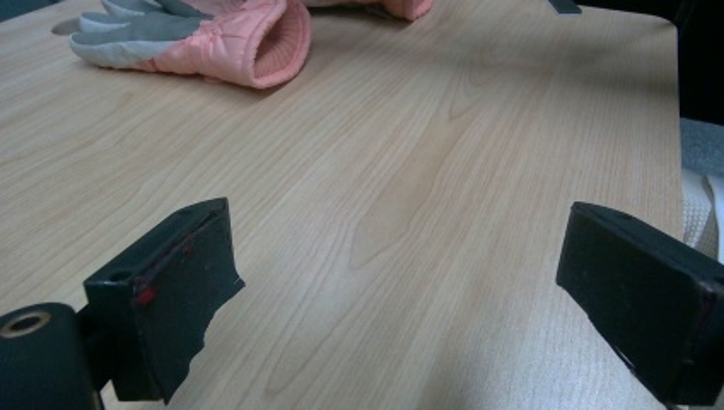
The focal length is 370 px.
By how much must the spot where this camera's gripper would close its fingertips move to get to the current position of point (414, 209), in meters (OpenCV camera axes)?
(0.017, -0.005, 0.074)

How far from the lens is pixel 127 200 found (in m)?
0.197

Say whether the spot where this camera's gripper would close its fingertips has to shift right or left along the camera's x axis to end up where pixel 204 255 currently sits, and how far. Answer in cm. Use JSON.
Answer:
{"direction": "left", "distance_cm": 4.4}

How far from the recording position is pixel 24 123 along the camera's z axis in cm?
25.1

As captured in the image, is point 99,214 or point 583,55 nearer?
point 99,214

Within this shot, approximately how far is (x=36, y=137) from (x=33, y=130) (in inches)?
0.40

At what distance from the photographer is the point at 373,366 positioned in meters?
0.135

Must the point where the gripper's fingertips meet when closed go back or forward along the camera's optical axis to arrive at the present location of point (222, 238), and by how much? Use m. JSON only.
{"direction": "back", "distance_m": 0.024}

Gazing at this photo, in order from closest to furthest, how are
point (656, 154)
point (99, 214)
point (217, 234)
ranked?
point (217, 234)
point (99, 214)
point (656, 154)

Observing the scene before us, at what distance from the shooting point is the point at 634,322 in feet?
0.238

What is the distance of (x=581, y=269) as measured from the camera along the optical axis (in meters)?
0.088

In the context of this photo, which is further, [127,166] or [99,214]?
[127,166]

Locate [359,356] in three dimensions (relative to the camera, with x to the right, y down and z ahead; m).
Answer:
(-0.001, 0.056, 0.137)

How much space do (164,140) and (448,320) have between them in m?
0.199

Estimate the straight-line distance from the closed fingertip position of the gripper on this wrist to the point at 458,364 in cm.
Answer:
6.0

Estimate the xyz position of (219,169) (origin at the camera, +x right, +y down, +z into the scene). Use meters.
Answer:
(-0.082, -0.020, 0.212)

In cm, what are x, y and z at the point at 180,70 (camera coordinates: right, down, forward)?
(-13.6, -10.1, 27.6)

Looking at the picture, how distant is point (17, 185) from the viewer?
0.208m

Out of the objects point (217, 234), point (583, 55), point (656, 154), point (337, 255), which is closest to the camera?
point (217, 234)

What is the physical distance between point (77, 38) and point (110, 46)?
0.037 m

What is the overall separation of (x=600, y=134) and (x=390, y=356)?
19.0cm

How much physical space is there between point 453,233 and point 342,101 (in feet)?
0.429

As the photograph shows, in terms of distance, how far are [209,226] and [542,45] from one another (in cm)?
32.5

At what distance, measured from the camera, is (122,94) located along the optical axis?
27.3 cm

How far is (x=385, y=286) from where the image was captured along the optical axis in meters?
0.157

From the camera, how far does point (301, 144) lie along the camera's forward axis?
0.226 meters

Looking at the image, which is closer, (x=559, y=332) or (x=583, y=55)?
(x=559, y=332)
